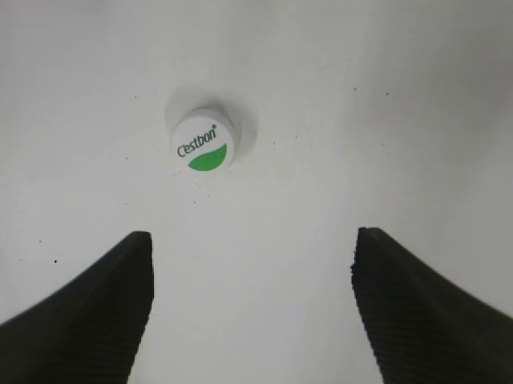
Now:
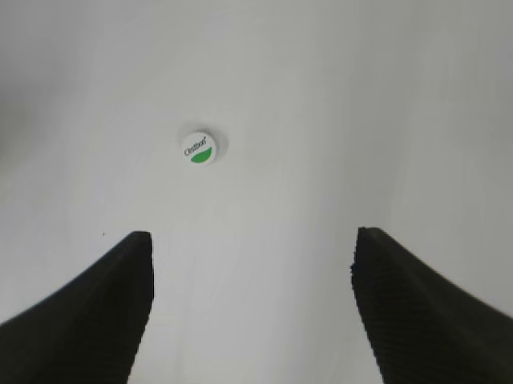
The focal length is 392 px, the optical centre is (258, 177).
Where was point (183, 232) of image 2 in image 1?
[182, 267]
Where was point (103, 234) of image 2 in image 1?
[56, 260]
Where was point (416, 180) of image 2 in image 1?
out of view
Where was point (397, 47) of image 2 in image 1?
out of view
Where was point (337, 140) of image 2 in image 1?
[476, 138]
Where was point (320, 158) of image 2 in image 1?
[433, 169]
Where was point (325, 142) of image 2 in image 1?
[451, 139]
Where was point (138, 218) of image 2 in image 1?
[107, 242]
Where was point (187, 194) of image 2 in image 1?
[186, 212]
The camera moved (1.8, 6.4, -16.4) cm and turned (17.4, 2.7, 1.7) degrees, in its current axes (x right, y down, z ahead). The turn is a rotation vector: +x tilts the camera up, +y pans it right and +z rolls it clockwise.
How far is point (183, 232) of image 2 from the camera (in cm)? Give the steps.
Match in image 1: (182, 267)
Lens distortion: small
With the camera's turn undone = (182, 267) rotated by (-17.4, -2.7, -1.7) degrees = (156, 411)
Parallax in y = 411 − 232 = 179 px
Pixels from centre = 411 − 177 = 234 px
Depth = (focal length × move down − pixels from centre × move ahead) / parallax = (392 × 6.4 − 234 × (-16.4)) / 179 = (2508.8 − (-3837.6)) / 179 = 6346.4 / 179 = 35.5 cm
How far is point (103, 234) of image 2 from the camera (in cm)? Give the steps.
Match in image 1: (56, 260)
Lens distortion: small
With the camera's turn undone = (56, 260) rotated by (-17.4, -2.7, -1.7) degrees = (9, 410)
Parallax in y = 410 − 234 = 176 px
Pixels from centre = 410 − 177 = 233 px
Depth = (focal length × move down − pixels from centre × move ahead) / parallax = (392 × 6.4 − 233 × (-16.4)) / 176 = (2508.8 − (-3821.2)) / 176 = 6330 / 176 = 36.0 cm
